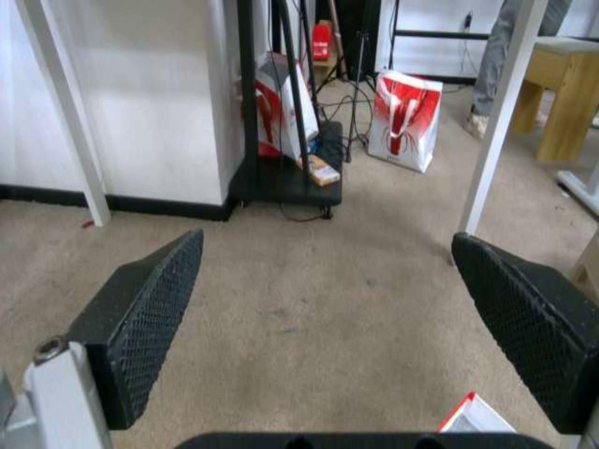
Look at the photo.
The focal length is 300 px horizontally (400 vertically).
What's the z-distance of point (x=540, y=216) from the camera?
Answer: 1.169 m
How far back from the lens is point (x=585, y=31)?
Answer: 2.335 m
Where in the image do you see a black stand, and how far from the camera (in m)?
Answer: (x=287, y=174), 1.180 m
